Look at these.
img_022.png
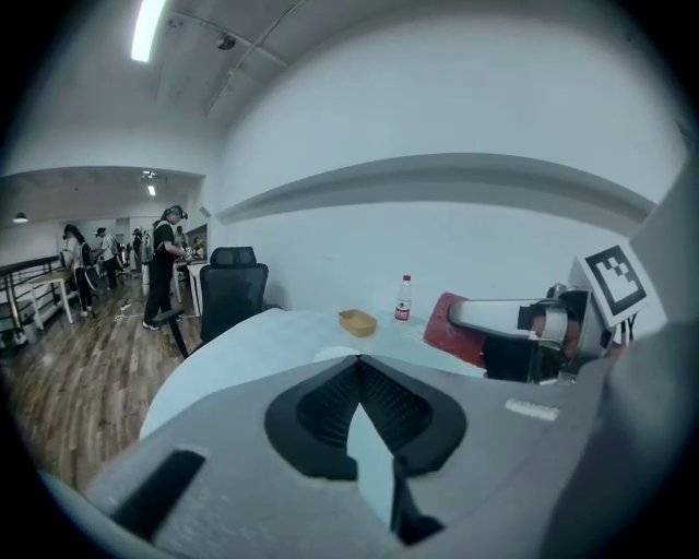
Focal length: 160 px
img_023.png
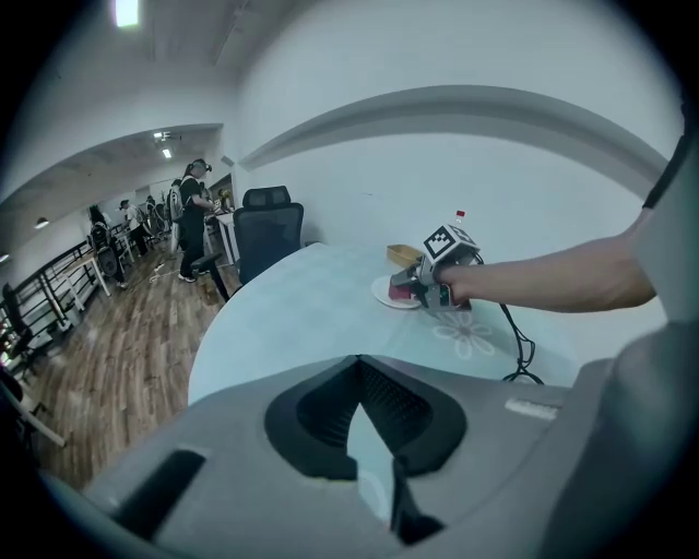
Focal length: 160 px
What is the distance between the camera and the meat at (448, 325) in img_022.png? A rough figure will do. around 161mm
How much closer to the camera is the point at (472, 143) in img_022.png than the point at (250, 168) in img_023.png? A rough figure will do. 1523mm
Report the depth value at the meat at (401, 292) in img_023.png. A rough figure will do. around 406mm
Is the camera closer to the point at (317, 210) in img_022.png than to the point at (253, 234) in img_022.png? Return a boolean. true
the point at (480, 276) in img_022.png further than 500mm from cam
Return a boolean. true
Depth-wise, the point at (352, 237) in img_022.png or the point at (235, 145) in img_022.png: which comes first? the point at (352, 237) in img_022.png
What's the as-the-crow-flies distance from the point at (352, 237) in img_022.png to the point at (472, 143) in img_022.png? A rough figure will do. around 756mm
